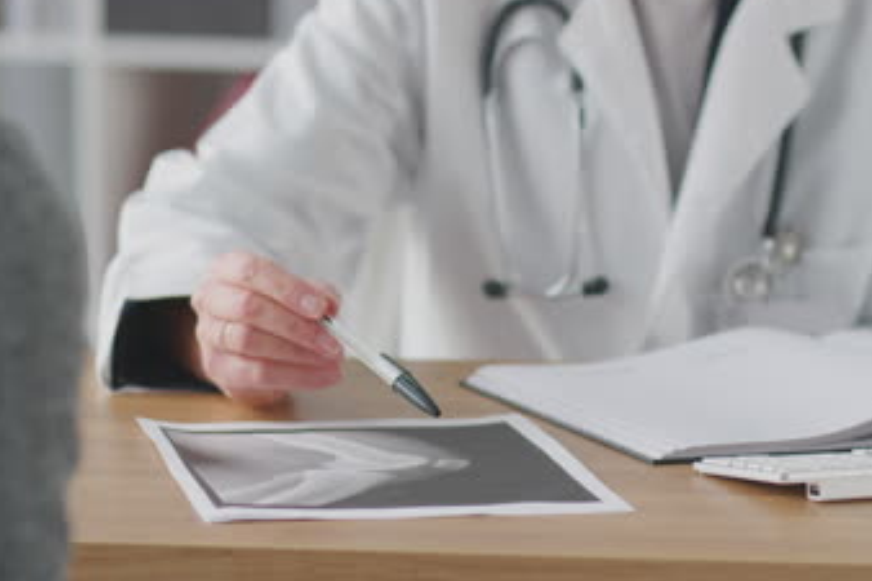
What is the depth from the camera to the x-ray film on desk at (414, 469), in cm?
148.4
